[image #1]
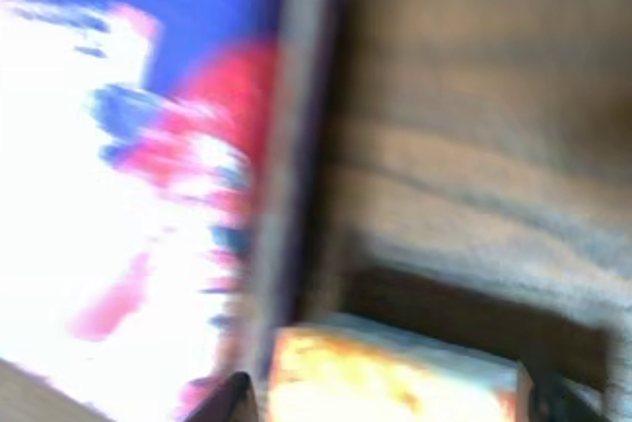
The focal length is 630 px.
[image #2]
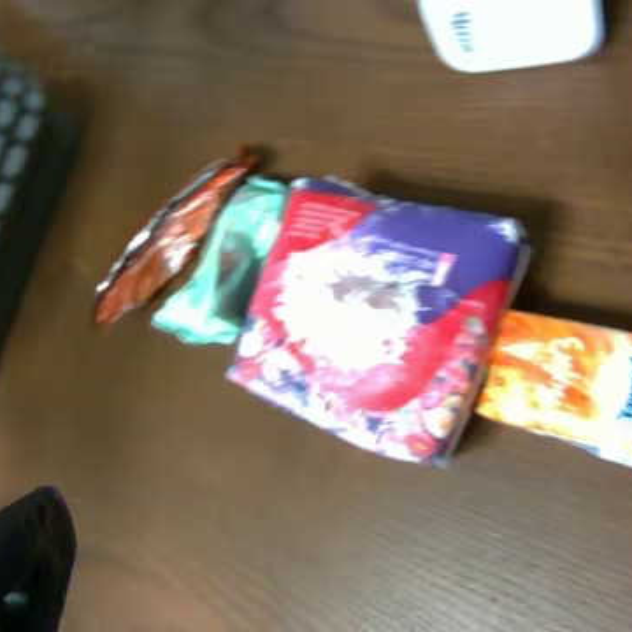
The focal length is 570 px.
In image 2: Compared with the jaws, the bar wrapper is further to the right in the image.
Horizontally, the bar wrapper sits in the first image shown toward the left.
